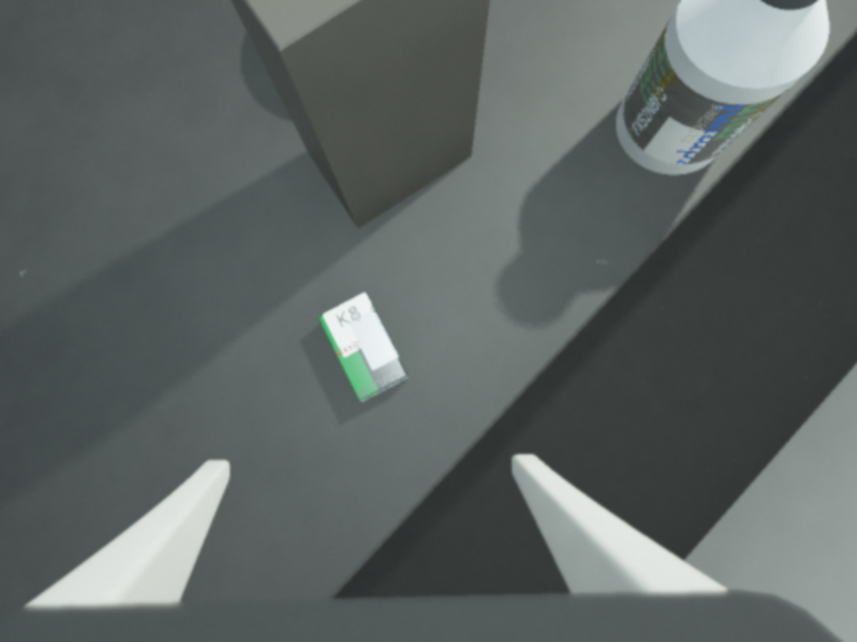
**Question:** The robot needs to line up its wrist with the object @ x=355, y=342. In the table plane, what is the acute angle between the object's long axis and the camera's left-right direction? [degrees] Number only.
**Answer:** 62

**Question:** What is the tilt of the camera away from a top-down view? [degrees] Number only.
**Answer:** 9

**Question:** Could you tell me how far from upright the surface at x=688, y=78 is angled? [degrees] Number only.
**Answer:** 0

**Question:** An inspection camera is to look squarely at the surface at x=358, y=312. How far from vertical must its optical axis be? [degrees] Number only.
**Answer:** 0

